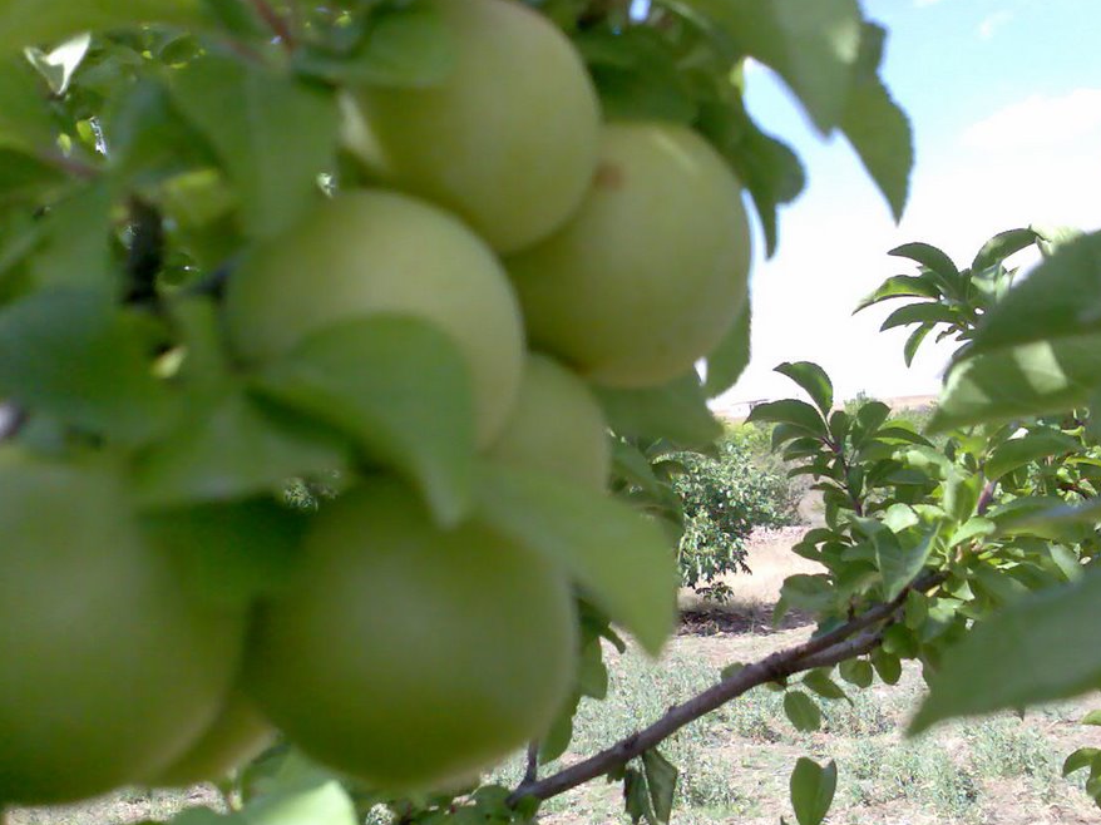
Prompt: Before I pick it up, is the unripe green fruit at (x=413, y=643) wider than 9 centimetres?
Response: no

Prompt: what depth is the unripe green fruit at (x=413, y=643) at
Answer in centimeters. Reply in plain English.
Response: From where the picture was taken, the unripe green fruit at (x=413, y=643) is about 21.0 centimetres away.

